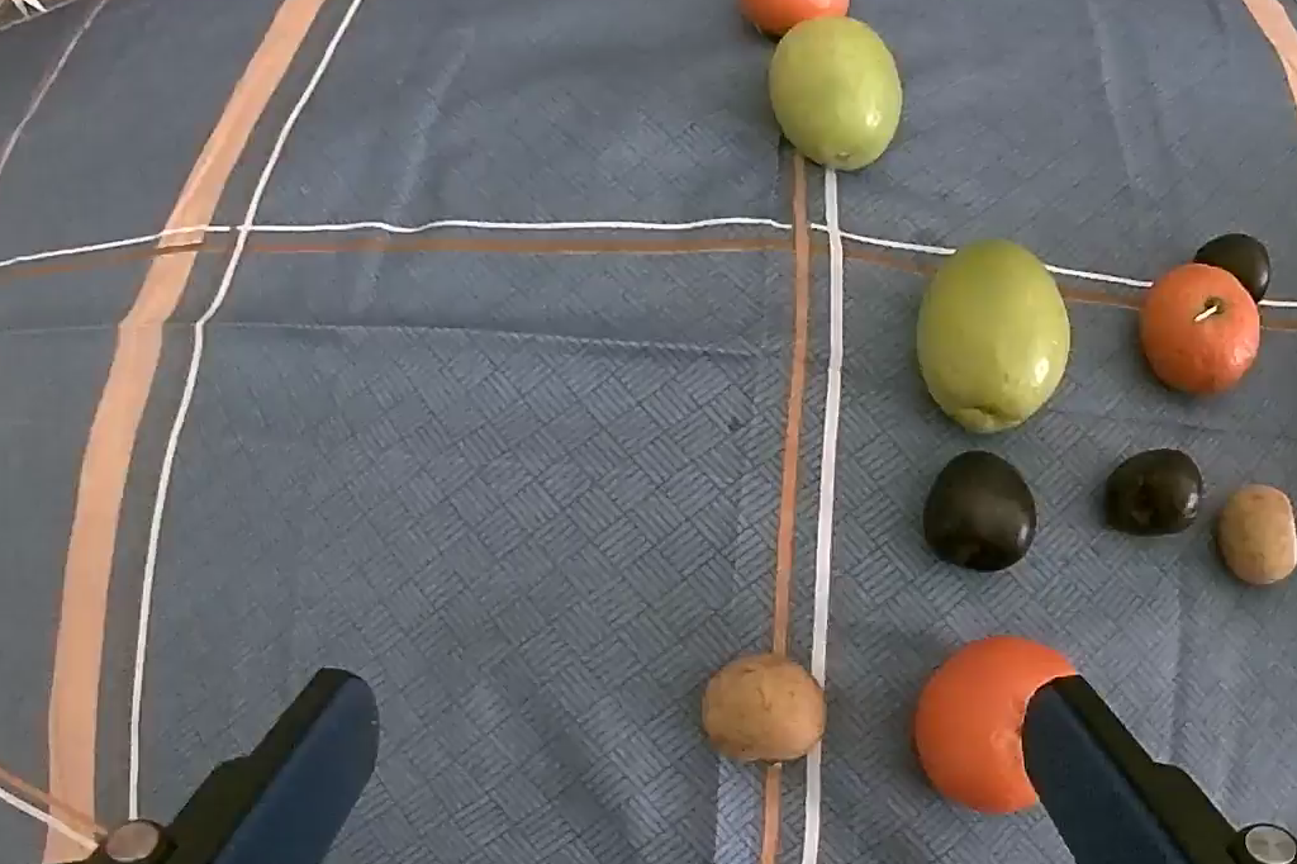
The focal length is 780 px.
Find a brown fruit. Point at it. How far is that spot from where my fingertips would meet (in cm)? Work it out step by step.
Where the fingertips would meet: at (689, 646), depth ≈ 13.1 cm
Brown fruit: at (760, 707), depth ≈ 16.0 cm
Ahead = object depth − fingertip depth = 16.0 − 13.1 = 2.9 cm
Right of the fingertips ≈ 1.5 cm
Down from the fingertips ≈ 2.2 cm
Straight-line distance = √(ahead² + right² + down²) = √(2.9² + 1.5² + 2.2²) = 3.9 cm
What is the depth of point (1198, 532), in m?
0.18
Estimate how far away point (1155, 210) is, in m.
0.21
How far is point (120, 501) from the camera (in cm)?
20.8
